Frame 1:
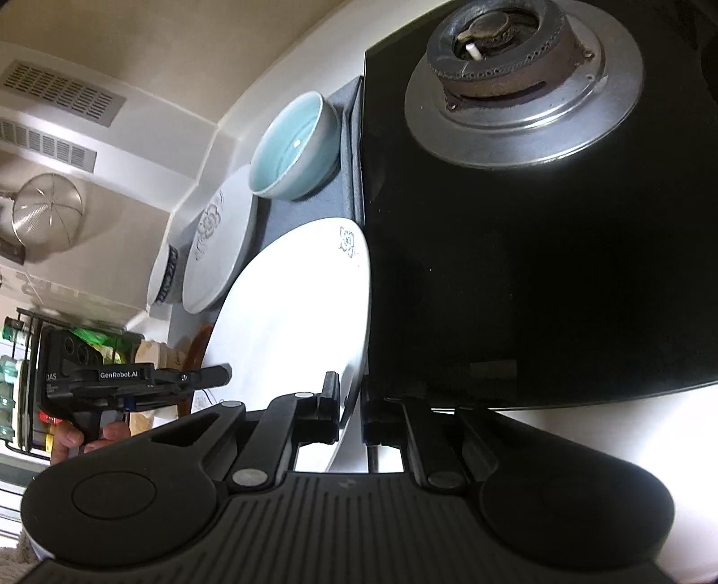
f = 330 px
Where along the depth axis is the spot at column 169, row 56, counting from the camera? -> That's 15.2 in.
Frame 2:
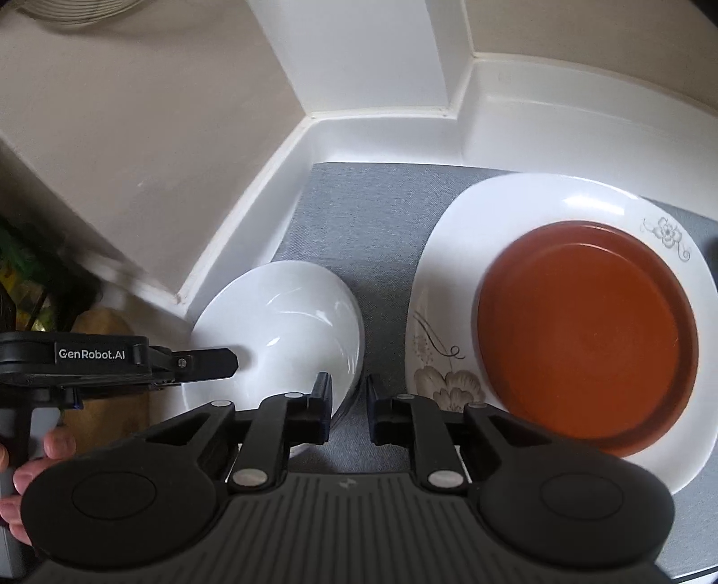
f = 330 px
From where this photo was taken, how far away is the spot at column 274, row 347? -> Close to 7.9 in.
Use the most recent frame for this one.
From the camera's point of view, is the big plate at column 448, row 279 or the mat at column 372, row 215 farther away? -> The mat.
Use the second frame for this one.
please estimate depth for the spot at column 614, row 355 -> Looks like 6.3 in.
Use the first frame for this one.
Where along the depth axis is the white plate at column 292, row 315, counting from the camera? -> The white plate at column 292, row 315 sits about 8.7 in away.
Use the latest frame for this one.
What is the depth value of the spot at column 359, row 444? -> 7.6 in.
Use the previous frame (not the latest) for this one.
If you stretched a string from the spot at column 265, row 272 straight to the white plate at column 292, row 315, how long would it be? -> Close to 1.9 in.
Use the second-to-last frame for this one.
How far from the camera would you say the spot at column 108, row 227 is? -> Approximately 20.5 in.
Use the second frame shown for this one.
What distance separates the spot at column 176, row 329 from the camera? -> It's roughly 11.4 in from the lens.
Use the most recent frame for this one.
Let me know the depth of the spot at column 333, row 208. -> The depth is 11.0 in.
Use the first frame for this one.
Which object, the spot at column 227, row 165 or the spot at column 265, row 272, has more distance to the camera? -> The farther one is the spot at column 227, row 165.
